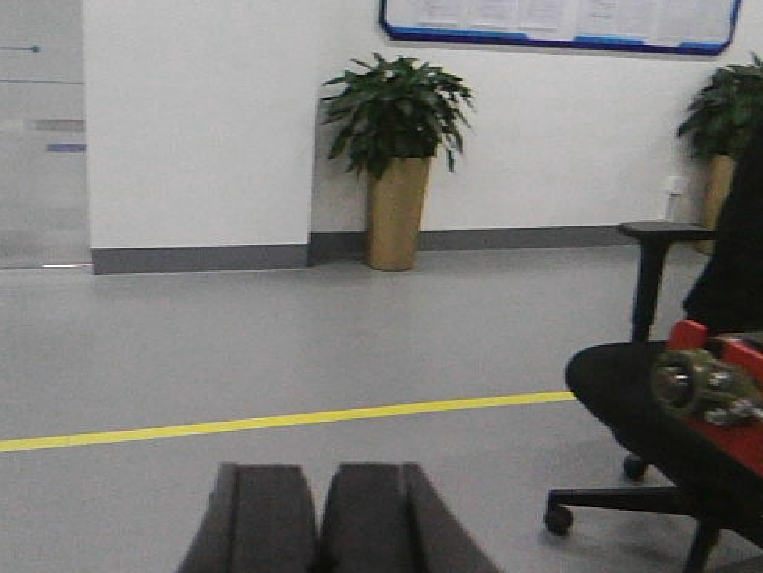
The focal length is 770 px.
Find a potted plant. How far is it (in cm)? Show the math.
Pixel: (398, 110)
Opposite edges: (366, 244), (406, 57)
Apparent size = √((406 − 366)² + (244 − 57)²) = 191 px
Real size ≈ 84.8 cm
Depth = focal length × real size ÷ apparent size = 770 × 84.8 ÷ 191 = 341.9 cm
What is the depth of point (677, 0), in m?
3.889
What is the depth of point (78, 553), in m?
1.560
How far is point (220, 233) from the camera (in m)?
3.392
